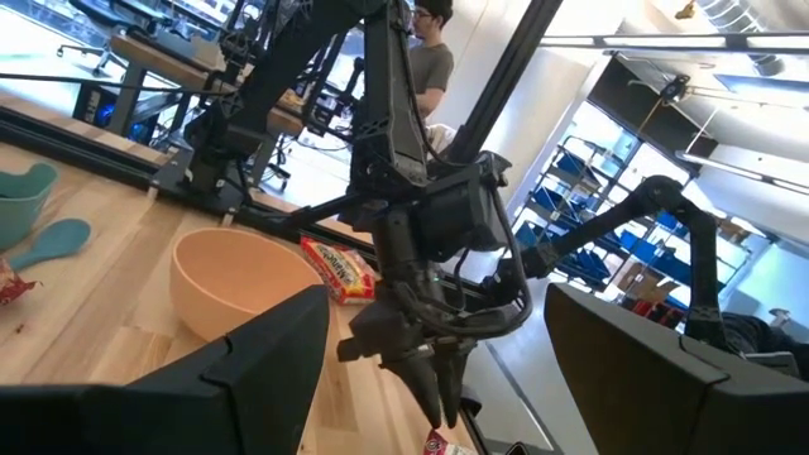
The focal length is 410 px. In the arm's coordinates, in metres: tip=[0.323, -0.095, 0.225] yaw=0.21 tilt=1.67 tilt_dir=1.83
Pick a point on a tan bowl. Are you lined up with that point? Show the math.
Tan bowl: pixel (237, 272)
Going straight down, the gripper lands: below the image
Offset right in the image ≈ -0.128 m
Offset up in the image ≈ 0.324 m
Image right, in the arm's axes = (cos(yaw), sin(yaw)) = (cos(0.21), sin(0.21)) = (0.978, 0.208)
Image up, in the arm's axes = (-sin(yaw), cos(yaw)) = (-0.208, 0.978)
Move = offset right × image right + offset up × image up = -0.128 × (0.978, 0.208) + 0.324 × (-0.208, 0.978) = (-0.193, 0.290) m
Goal = tip + move = (0.323, -0.095) + (-0.193, 0.290) = (0.130, 0.195) m
Length of the move = √((-0.193)² + 0.290²) = 0.348 m
Lined up (within 0.02 m)? 0.348 ≥ 0.02, so no
